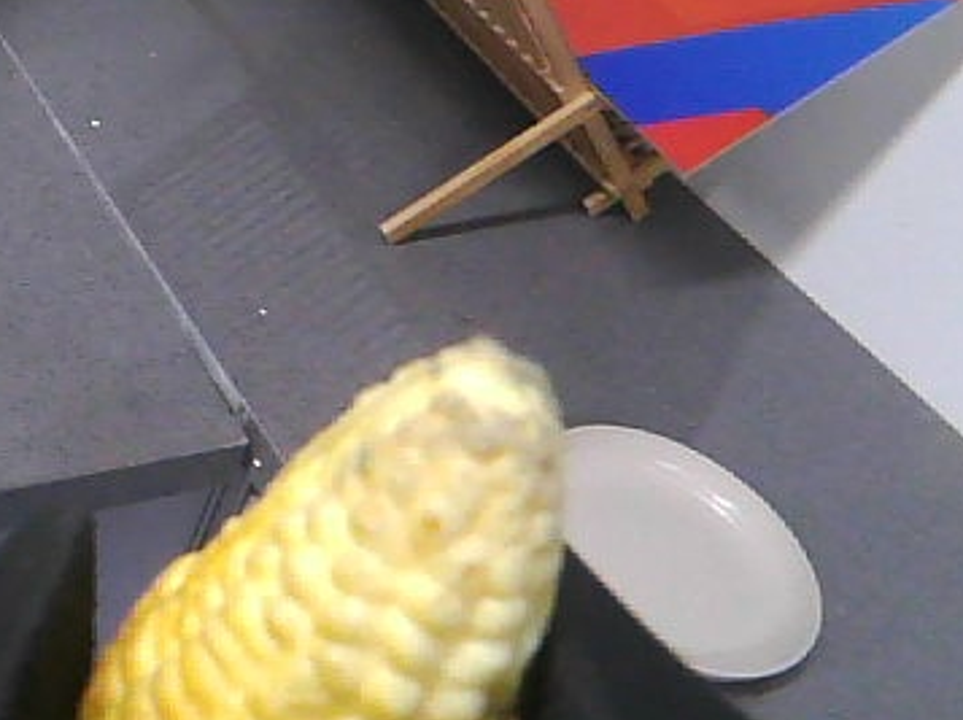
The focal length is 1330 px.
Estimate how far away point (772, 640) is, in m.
0.82
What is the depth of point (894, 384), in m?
1.12
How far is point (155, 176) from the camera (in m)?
1.04
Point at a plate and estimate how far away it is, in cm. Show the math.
Position in the image: (694, 546)
Edges: (569, 428), (803, 663)
Span in pixels = √((803 - 569)² + (663 - 428)²) = 332 px
Real span ≈ 19.9 cm
Depth = focal length × real span / span in pixels = 1330 × 19.9 / 332 = 79.7 cm
